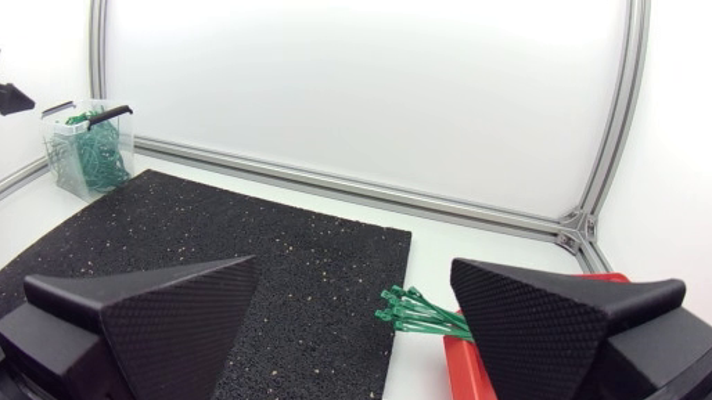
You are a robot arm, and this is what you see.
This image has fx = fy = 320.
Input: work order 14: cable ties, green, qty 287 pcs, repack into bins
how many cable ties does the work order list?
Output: 287 pcs
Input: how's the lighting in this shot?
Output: bright and even
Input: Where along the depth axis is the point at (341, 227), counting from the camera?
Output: Depth: 20.6in.
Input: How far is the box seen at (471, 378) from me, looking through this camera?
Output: About 9.2in.
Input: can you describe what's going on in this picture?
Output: two black gripper fingers reach in over a white work area with a dark speckled mat. a red container with green zip ties sticking out is on the right, and a clear bin with more green ties sits at the back left. metal framing and white panels enclose the space.
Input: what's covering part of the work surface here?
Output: a black speckled mat
